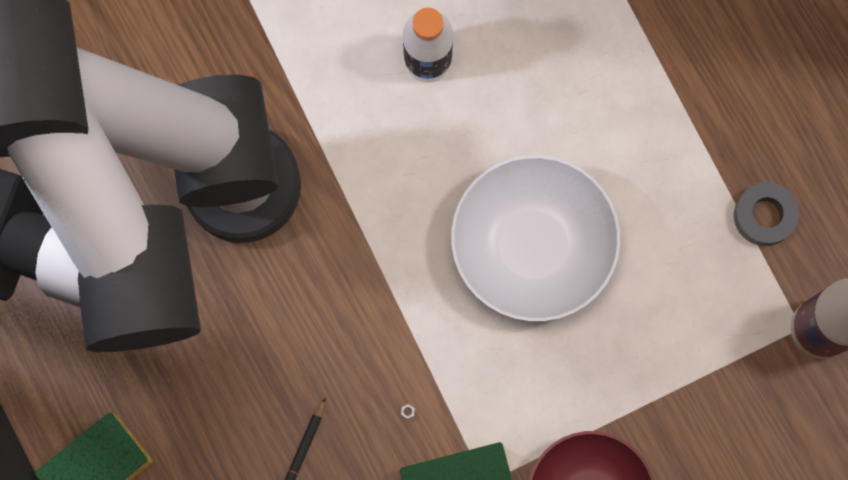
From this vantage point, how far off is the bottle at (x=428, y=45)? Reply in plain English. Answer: The bottle at (x=428, y=45) appears at a camera distance of 5.2 feet.
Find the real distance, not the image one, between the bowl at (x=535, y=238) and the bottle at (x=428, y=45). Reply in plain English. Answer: The segment joining the bowl at (x=535, y=238) and the bottle at (x=428, y=45) has a length of 0.7 feet.
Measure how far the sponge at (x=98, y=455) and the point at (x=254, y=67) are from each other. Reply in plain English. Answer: From the sponge at (x=98, y=455) to the point at (x=254, y=67) it is 1.4 feet.
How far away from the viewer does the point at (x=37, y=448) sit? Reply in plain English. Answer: The range from the camera to the point at (x=37, y=448) is 5.3 feet.
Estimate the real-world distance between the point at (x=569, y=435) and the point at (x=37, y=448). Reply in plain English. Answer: The vector from the point at (x=569, y=435) to the point at (x=37, y=448) has a length of 1.7 feet.
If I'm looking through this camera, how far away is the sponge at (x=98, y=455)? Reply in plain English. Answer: The sponge at (x=98, y=455) has a depth from the camera of 5.2 feet.
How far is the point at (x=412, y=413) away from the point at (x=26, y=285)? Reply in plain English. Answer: The real-world distance between the point at (x=412, y=413) and the point at (x=26, y=285) is approximately 1.4 feet.
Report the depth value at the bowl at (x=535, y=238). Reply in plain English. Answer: In this image, the depth of the bowl at (x=535, y=238) is roughly 5.4 feet.
